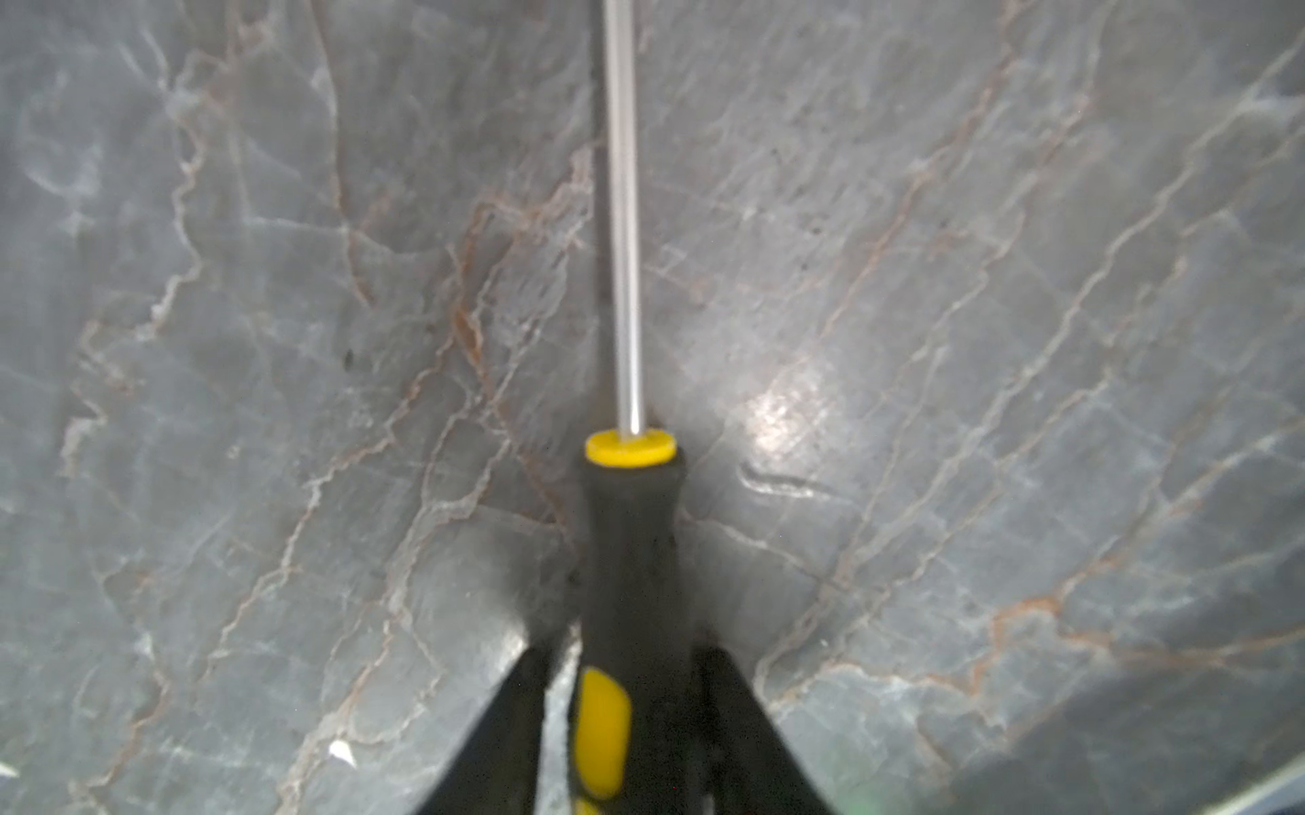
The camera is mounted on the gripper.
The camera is 3.0 inches above the work surface.
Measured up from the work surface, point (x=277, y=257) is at 0.0 inches.
